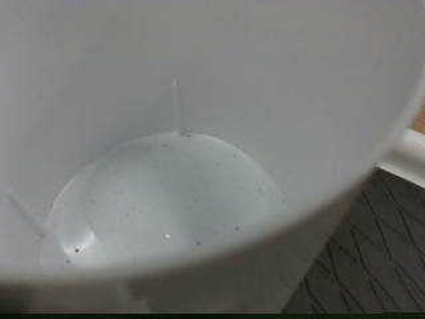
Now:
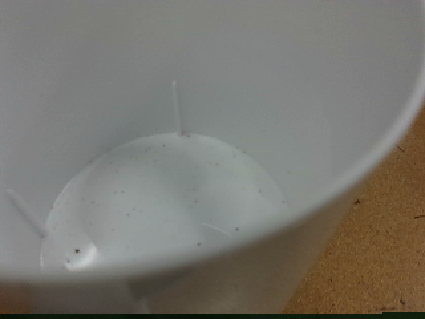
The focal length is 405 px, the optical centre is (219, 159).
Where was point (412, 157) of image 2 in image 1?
out of view
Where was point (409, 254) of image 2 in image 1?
out of view
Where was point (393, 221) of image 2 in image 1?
out of view
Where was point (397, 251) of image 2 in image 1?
out of view
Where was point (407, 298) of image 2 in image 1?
out of view
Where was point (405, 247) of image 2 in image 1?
out of view
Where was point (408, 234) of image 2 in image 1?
out of view
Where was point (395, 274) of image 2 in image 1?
out of view
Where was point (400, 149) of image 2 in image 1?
out of view
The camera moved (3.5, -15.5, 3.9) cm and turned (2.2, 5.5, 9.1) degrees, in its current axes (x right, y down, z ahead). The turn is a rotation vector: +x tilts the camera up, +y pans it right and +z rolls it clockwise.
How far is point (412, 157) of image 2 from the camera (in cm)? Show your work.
Match in image 1: out of view, so can't triangulate
Depth by eye ≈ 53.0 cm
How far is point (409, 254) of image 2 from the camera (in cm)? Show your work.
Match in image 1: out of view, so can't triangulate
Depth by eye ≈ 42.8 cm
